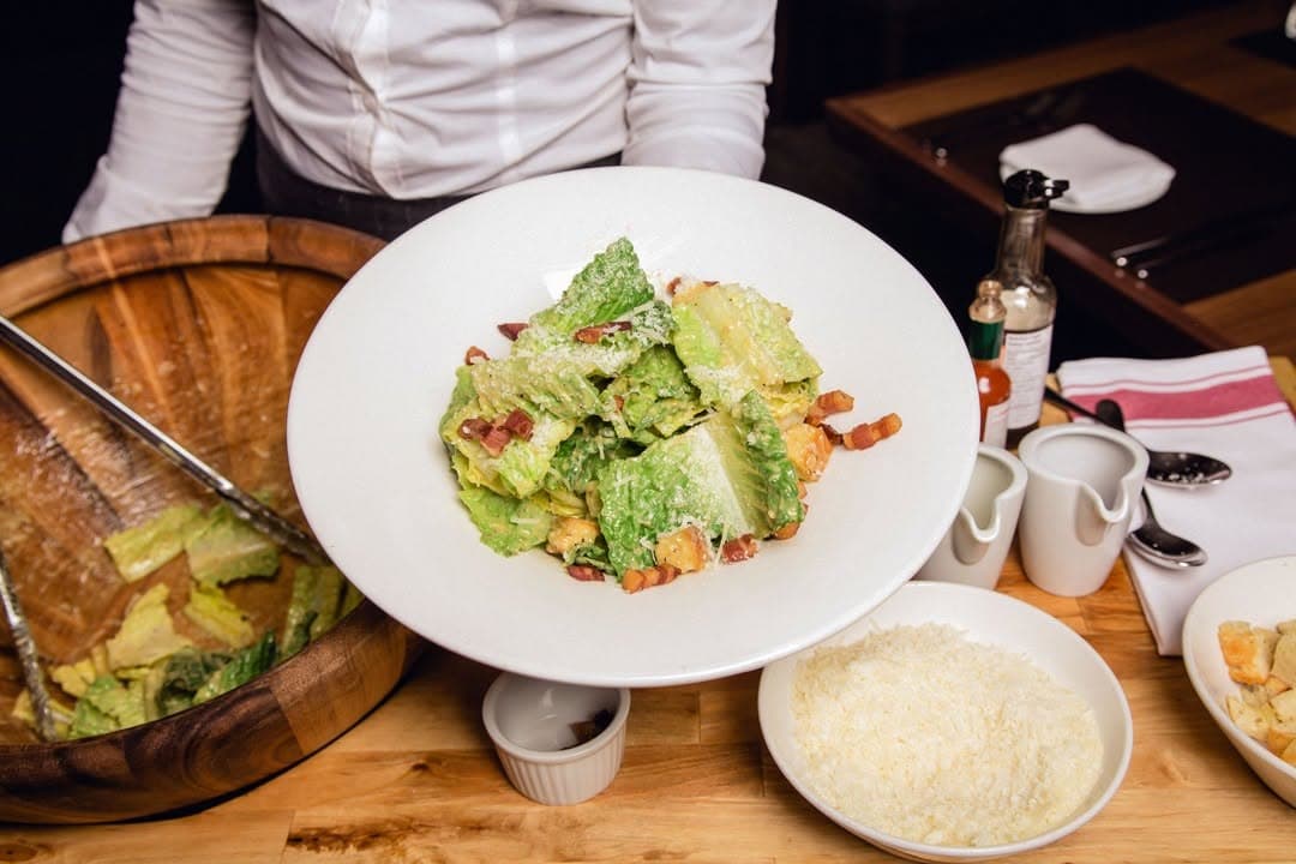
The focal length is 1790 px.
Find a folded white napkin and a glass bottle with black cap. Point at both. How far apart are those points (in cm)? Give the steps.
Folded white napkin: pixel (1091, 167), depth: about 142.4 cm
Glass bottle with black cap: pixel (1025, 294), depth: about 99.5 cm
Offset in the image plane: about 19.6 cm
Depth offset = 142.4 - 99.5 = 42.9 cm
Distance = sqrt(offset in the image plane^2 + depth offset^2) = sqrt(19.6^2 + 42.9^2) = 47.2 cm
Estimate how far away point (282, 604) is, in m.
1.005
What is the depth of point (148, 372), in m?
1.057
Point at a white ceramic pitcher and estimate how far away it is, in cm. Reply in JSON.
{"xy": [1078, 504], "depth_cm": 92.4}
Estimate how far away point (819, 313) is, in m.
0.877
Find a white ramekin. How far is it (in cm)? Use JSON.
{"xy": [546, 731], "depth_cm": 86.3}
